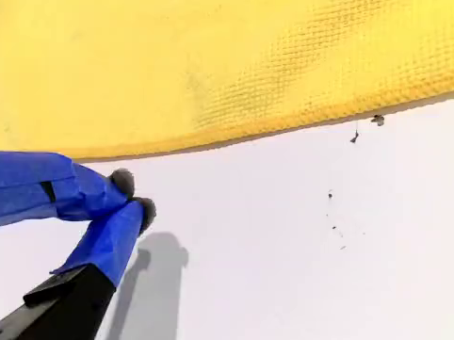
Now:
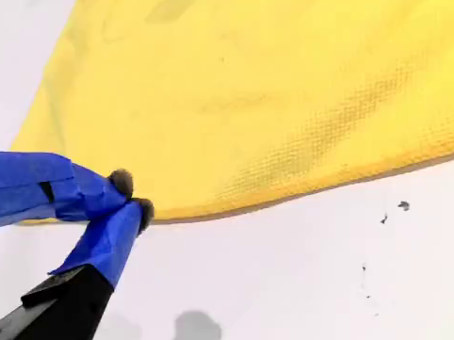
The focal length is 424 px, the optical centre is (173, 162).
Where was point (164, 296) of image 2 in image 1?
hidden
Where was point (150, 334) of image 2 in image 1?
hidden
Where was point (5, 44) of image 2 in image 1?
out of view
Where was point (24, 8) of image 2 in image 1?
out of view
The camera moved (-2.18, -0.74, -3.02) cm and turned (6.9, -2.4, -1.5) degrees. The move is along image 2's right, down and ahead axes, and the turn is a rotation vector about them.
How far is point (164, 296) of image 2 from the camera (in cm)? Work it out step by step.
In image 1: hidden, so can't triangulate
Depth ≈ 19.2 cm
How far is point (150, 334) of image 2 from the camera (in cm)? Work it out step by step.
In image 1: hidden, so can't triangulate
Depth ≈ 18.8 cm
